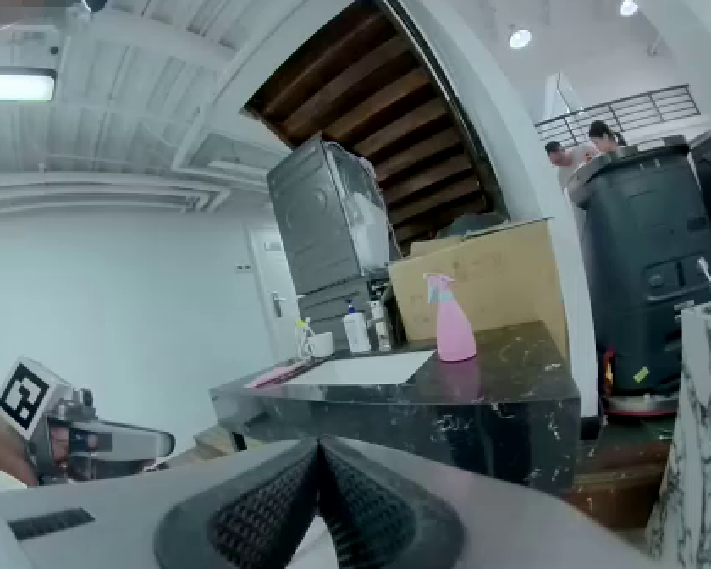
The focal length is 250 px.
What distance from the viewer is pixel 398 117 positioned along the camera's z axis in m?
1.921

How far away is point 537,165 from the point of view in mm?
806

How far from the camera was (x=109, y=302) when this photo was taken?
1.650m

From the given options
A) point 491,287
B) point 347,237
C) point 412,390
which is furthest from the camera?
point 347,237

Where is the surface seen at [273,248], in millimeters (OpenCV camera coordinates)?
(-1076, -494, 3264)

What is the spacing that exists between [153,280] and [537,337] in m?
2.785

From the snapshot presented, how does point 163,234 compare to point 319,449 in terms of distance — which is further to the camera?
point 163,234

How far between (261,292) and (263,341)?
59.9 centimetres

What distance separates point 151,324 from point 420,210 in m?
2.869

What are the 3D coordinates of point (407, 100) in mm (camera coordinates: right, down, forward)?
(417, -1391, 1748)

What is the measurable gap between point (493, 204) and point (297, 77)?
212.4 cm

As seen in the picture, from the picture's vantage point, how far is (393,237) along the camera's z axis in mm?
1582

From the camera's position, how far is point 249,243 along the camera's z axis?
9.855 ft

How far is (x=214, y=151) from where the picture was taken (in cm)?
205.9

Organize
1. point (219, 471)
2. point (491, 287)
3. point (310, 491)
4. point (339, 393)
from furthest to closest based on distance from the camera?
1. point (491, 287)
2. point (339, 393)
3. point (310, 491)
4. point (219, 471)

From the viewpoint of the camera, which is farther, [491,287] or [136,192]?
[136,192]

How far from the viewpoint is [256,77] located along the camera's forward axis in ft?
4.556

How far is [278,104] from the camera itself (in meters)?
1.744

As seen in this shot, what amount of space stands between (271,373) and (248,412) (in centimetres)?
21.0

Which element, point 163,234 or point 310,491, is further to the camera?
point 163,234

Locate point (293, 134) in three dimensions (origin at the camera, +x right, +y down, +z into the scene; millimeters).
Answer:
(-489, -1271, 1970)

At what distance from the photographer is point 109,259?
1.717 meters

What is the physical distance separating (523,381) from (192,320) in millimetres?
2676
